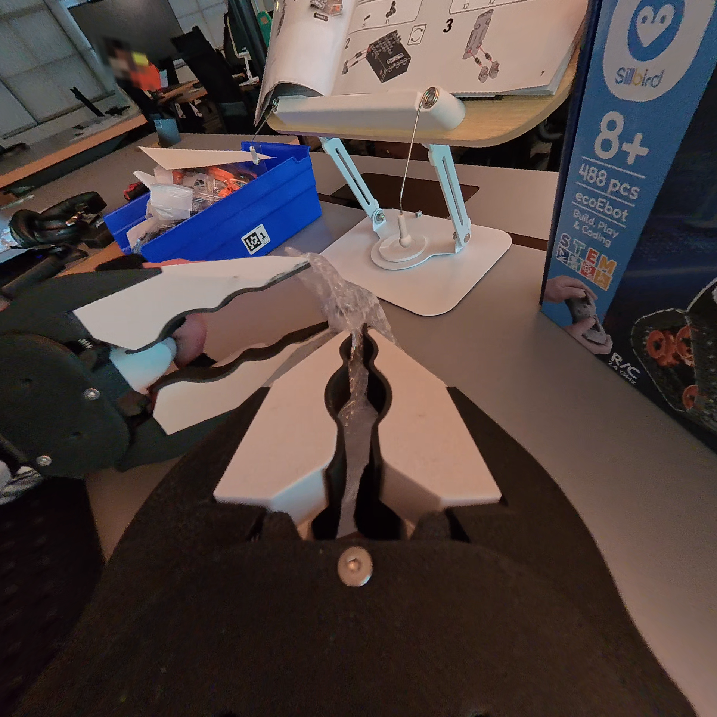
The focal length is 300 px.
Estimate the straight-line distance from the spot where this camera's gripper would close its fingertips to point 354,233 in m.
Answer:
0.349

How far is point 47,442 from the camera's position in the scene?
14.0 cm

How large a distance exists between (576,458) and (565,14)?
0.257 m

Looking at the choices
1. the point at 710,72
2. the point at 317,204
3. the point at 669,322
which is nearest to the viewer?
the point at 710,72

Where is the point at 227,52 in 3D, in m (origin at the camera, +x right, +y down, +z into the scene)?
(-1.567, -3.658, 3.591)

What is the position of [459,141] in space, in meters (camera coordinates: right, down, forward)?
(0.069, -0.149, 0.207)

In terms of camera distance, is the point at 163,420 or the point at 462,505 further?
the point at 163,420

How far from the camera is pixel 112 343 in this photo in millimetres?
136

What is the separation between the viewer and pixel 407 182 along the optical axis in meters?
0.526

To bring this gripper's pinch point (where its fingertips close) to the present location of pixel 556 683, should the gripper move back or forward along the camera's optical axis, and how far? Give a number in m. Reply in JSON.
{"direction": "back", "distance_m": 0.114}

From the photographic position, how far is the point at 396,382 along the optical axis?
96 mm

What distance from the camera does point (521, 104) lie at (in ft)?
0.587

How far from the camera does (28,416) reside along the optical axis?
0.134 m

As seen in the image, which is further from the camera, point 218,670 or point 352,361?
point 352,361

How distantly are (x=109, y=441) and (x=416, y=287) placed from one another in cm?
30.2

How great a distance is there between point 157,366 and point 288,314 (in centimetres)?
23.3

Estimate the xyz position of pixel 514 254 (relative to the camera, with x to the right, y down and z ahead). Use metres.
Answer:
(0.180, -0.120, 0.348)

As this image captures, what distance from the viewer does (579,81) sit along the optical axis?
6.30 inches

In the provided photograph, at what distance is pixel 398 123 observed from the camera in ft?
0.733

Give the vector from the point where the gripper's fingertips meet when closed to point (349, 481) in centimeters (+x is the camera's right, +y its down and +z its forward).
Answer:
(-0.7, 11.0, 8.0)

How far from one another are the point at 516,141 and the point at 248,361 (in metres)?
2.201

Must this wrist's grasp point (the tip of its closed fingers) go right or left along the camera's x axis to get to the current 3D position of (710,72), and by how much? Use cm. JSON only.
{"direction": "right", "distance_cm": 13.4}

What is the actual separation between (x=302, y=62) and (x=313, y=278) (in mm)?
239

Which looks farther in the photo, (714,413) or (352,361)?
(714,413)

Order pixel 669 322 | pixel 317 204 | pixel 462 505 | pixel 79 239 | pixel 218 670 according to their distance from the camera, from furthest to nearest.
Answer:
pixel 79 239, pixel 317 204, pixel 669 322, pixel 462 505, pixel 218 670

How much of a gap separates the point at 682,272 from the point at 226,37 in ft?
18.938

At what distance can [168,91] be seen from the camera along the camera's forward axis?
3.932 metres
